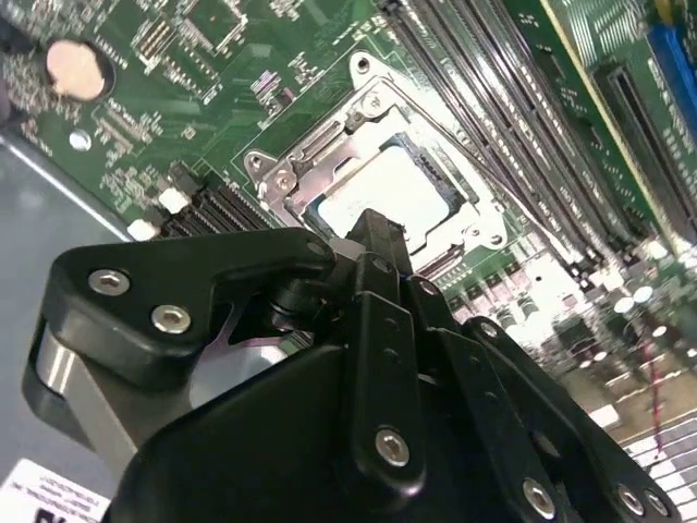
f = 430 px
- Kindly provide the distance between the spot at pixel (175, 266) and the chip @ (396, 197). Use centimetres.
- Approximately 11.2 centimetres.
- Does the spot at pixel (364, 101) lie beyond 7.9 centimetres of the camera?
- Yes.
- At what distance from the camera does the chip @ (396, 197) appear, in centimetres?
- Approximately 17.7 centimetres.
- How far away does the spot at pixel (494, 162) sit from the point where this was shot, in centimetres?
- Approximately 17.5 centimetres.
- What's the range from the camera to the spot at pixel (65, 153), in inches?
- Approximately 6.9 inches.
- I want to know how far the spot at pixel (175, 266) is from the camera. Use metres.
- Approximately 0.082 metres.
